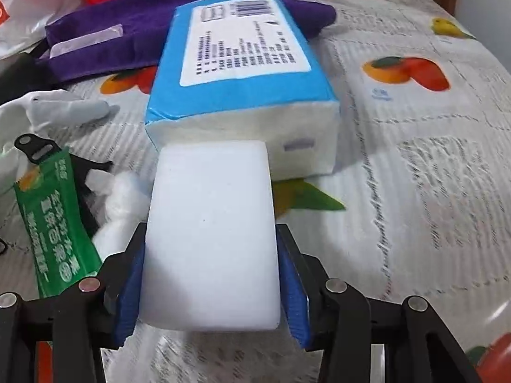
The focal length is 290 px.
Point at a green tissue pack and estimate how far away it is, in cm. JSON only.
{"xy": [66, 255], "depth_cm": 13.4}
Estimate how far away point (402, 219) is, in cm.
12.1
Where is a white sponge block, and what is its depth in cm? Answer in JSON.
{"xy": [210, 274], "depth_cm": 9.0}
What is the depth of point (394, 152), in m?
0.15
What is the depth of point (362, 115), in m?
0.18
